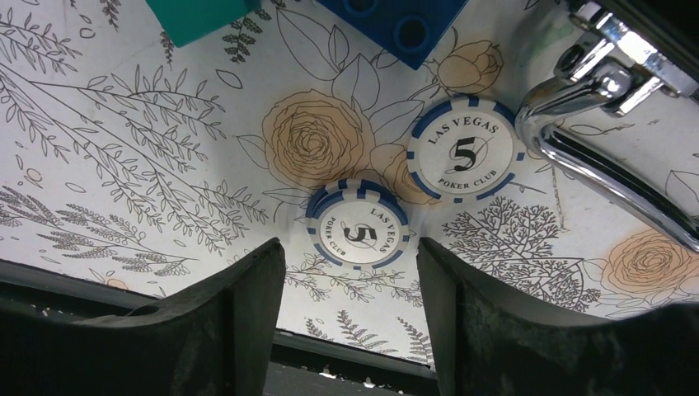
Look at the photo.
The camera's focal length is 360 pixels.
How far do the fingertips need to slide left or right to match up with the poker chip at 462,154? From here, 3.9 centimeters right.
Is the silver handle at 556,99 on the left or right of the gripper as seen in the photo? Right for the silver handle at 556,99.
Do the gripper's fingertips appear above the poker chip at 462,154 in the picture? No.
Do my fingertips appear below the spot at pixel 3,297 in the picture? No.
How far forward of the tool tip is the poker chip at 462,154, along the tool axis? Looks like 1.0 centimeters.
